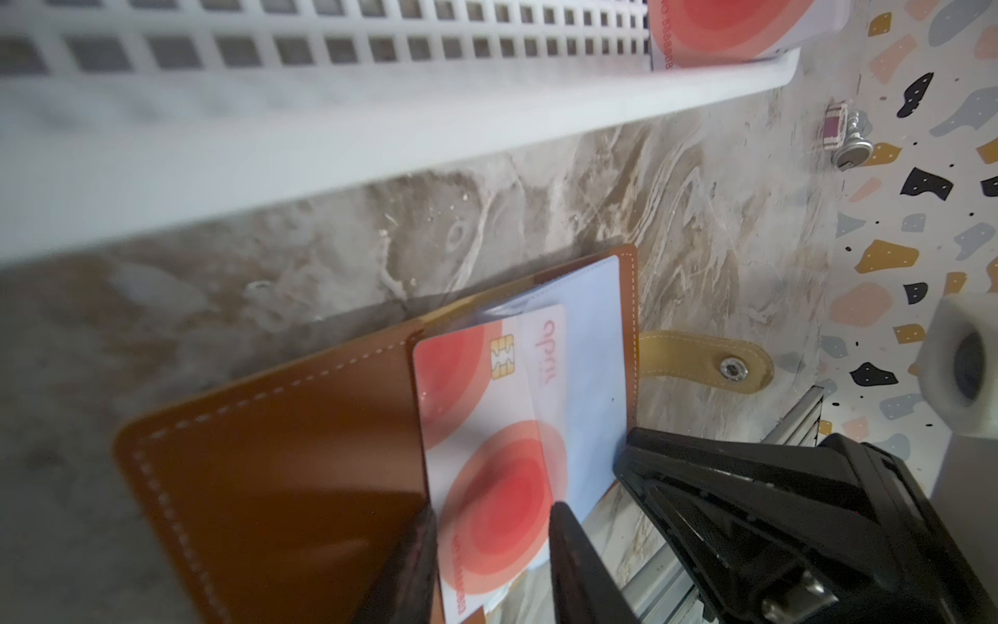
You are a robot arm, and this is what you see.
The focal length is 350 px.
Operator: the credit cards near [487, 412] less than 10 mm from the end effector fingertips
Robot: No.
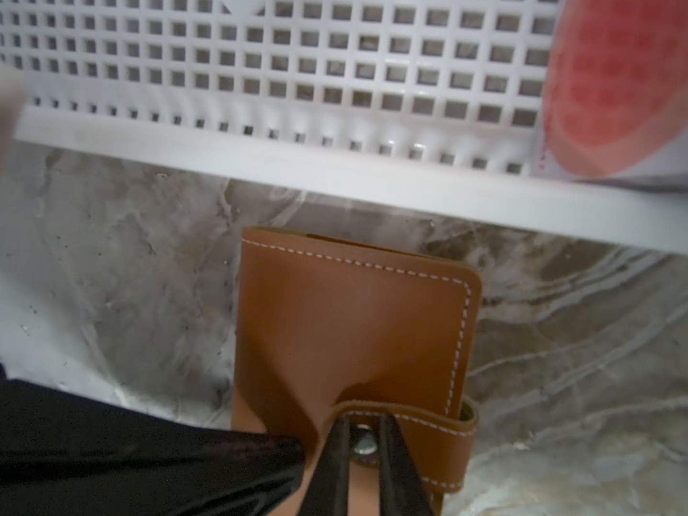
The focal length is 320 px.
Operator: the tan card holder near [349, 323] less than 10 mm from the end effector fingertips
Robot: No.
